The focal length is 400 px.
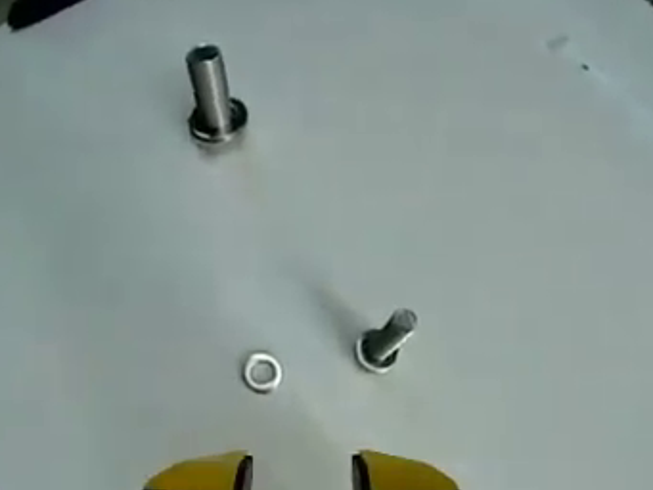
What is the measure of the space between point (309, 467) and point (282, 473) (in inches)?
0.48

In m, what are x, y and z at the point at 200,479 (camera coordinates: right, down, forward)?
(-0.029, 0.055, 0.080)

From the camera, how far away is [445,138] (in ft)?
0.818

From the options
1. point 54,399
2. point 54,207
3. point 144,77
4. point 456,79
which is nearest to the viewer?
point 54,399

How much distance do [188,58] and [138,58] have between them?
0.437ft

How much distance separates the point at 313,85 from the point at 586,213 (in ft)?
0.677

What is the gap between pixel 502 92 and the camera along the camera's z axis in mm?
280

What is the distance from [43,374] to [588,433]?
0.295m

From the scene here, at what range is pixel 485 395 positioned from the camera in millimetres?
179

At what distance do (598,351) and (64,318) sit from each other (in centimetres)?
29.9

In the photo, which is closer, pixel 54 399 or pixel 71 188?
pixel 54 399

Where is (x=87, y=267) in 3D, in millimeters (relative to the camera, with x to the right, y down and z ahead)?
(-128, 10, 190)

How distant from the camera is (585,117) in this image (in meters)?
0.285

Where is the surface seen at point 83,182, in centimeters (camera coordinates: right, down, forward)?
(-14.7, -4.1, 21.4)

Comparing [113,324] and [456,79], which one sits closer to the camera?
[113,324]

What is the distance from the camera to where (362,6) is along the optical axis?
31.8cm

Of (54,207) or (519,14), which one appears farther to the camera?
(519,14)

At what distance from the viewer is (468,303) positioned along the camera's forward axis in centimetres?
19.9

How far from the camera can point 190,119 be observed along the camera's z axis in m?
0.217

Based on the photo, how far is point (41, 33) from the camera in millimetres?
295

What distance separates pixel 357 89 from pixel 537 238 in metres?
0.151

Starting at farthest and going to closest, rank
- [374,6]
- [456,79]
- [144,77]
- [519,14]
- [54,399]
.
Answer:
[519,14] → [374,6] → [456,79] → [144,77] → [54,399]

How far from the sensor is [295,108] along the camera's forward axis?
249 millimetres
